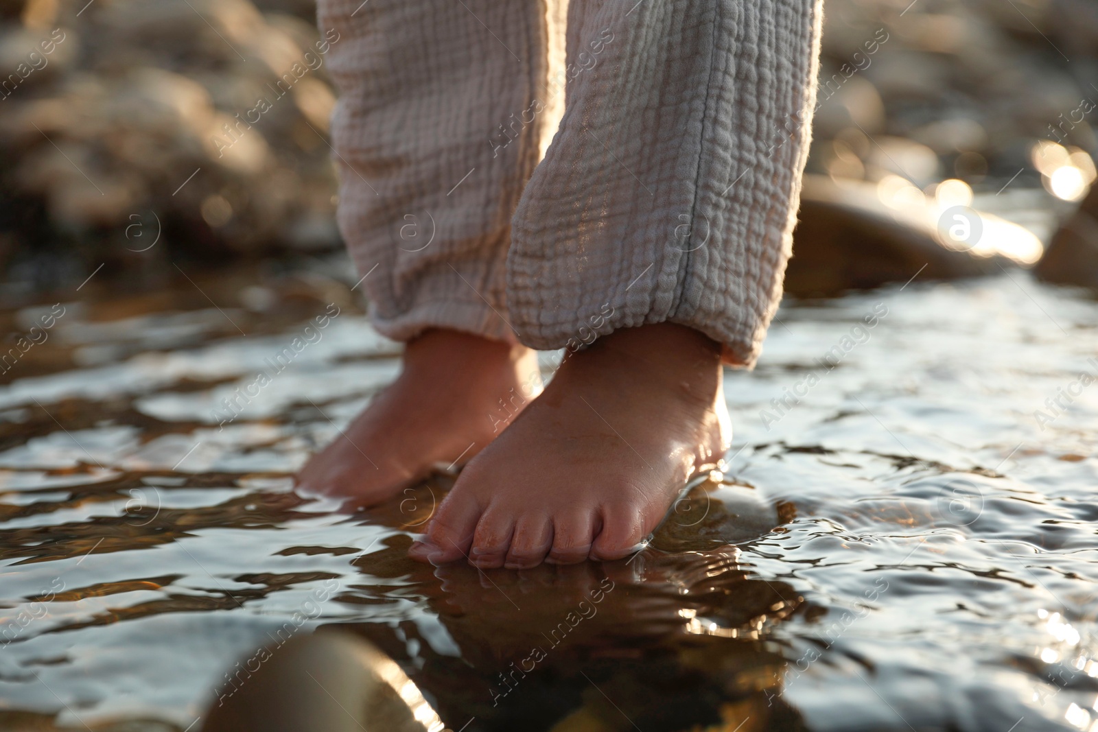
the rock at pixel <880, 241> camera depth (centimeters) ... 81.8
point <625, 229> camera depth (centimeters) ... 39.0
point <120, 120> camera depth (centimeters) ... 94.9
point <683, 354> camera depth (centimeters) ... 40.6
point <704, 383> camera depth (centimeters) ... 41.1
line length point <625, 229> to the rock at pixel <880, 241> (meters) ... 0.457
